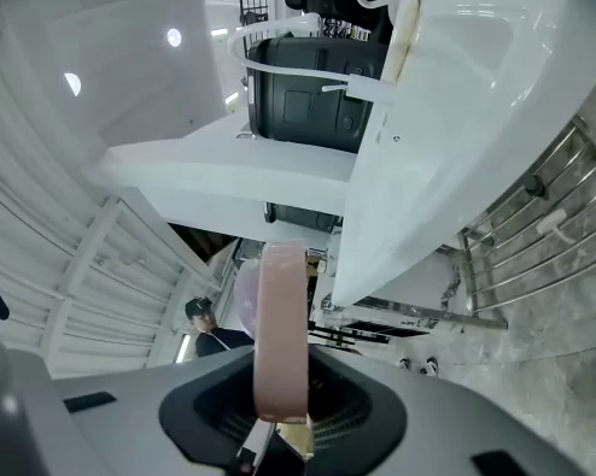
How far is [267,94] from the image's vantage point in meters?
0.775

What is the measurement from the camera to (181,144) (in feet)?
2.981

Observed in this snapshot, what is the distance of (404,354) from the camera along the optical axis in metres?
1.167

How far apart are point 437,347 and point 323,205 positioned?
3.755 ft

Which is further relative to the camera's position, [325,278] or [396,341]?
[396,341]

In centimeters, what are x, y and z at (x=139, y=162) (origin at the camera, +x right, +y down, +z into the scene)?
(-93.5, -48.5, 84.6)

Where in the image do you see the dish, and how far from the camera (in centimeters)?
(281, 325), 8.2 centimeters

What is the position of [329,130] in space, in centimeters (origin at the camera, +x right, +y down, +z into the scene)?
(16.0, -53.5, 84.7)

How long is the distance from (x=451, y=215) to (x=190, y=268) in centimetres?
309.0

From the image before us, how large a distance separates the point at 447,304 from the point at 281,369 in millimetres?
1172

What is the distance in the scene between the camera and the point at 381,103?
38.7 centimetres

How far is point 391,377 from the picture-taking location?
0.197ft

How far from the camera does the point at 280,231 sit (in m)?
1.692

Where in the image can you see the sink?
[472, 110]

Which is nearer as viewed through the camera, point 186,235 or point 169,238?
point 169,238

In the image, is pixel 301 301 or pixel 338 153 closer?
pixel 301 301

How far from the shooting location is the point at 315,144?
3.008 ft

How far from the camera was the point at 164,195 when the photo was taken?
163.6 cm

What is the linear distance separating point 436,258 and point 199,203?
1.997 metres
